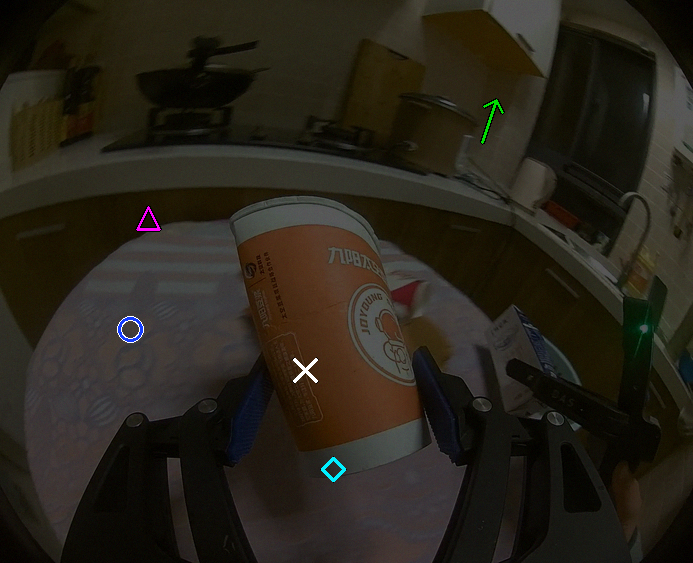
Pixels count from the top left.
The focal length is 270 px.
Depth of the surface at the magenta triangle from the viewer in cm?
Estimated at 32.9 cm.
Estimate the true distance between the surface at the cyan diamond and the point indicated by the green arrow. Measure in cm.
Estimated: 155.4 cm.
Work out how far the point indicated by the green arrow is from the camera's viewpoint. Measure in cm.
Close to 95.6 cm.
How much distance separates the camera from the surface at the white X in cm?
8.6 cm or so.
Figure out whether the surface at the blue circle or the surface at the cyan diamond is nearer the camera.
Pretty sure it's the surface at the cyan diamond.
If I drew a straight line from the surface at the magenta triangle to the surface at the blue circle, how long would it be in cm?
Close to 23.6 cm.
